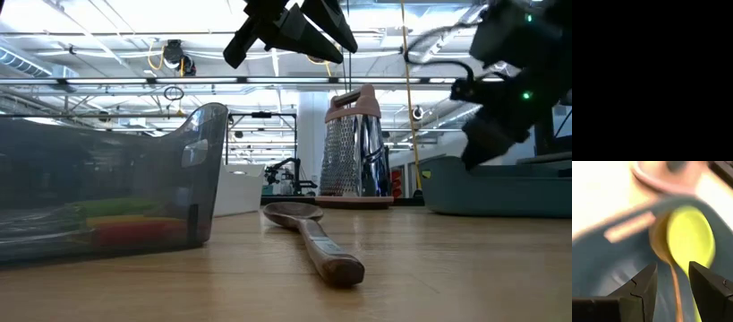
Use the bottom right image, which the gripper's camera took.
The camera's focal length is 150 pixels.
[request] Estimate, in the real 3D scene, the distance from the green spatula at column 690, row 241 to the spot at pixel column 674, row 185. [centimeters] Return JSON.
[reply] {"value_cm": 12.0}
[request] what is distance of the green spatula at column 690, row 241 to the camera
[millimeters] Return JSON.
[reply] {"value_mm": 144}
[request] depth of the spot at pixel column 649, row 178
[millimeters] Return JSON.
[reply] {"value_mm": 214}
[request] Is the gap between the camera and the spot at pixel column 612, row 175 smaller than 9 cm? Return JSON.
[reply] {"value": false}
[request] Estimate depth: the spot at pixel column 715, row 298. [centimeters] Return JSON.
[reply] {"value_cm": 6.4}
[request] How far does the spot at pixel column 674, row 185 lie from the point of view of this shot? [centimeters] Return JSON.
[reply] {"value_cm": 22.6}
